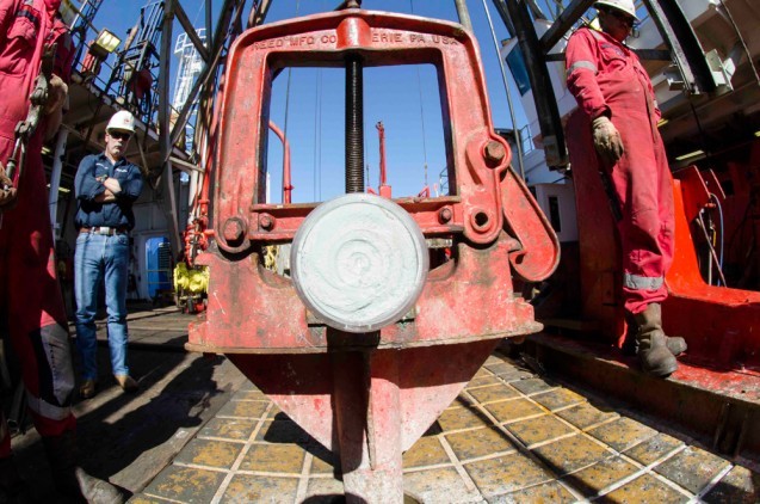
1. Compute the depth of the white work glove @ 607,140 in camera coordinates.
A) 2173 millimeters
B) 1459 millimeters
A
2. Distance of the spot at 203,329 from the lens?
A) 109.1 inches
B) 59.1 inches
B
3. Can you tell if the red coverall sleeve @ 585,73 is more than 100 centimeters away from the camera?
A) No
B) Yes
B
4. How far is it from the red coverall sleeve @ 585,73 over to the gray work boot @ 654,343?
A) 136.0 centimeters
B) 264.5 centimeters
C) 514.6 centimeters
A
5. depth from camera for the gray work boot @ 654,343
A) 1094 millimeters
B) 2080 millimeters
B
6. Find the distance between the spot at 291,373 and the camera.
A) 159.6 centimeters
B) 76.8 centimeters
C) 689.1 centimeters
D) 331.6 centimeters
A
